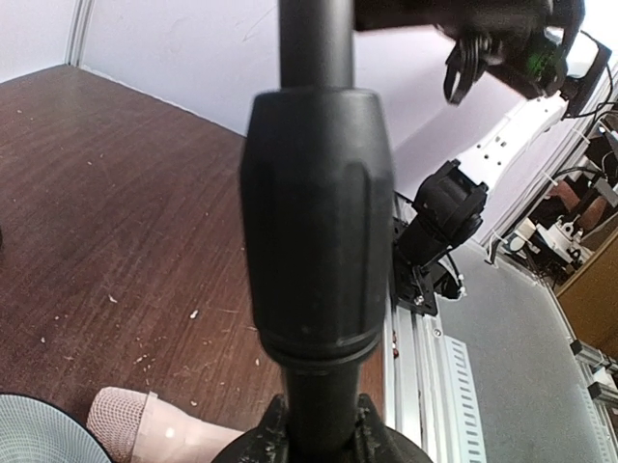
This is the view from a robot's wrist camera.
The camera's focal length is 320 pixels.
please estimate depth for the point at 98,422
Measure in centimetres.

12 centimetres

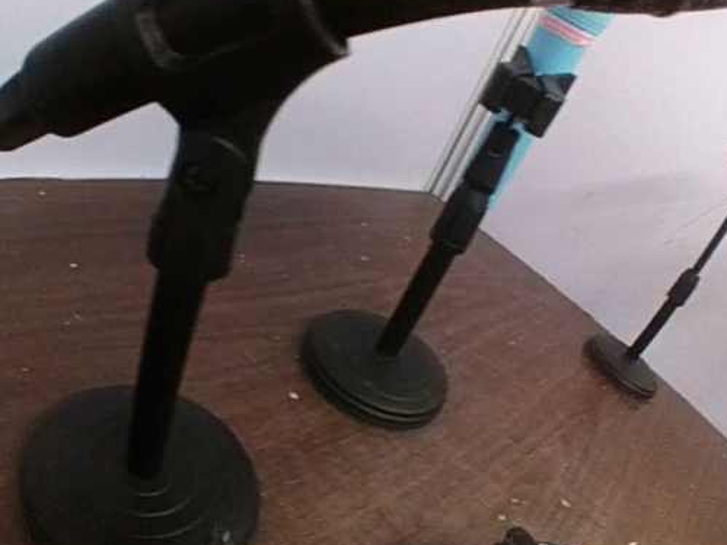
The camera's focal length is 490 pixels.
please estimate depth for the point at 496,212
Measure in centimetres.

81 centimetres

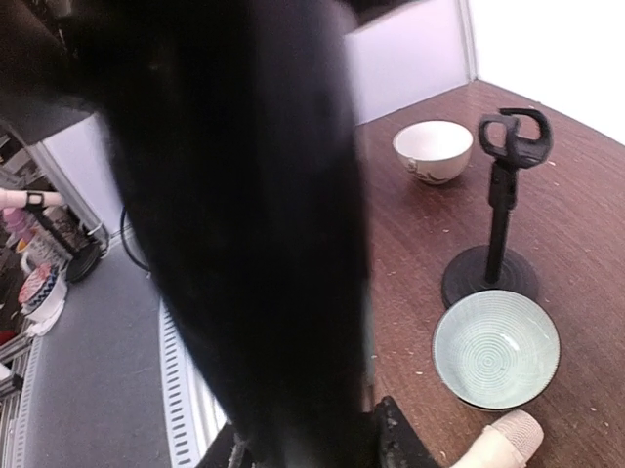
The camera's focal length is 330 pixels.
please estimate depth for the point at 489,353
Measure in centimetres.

26 centimetres

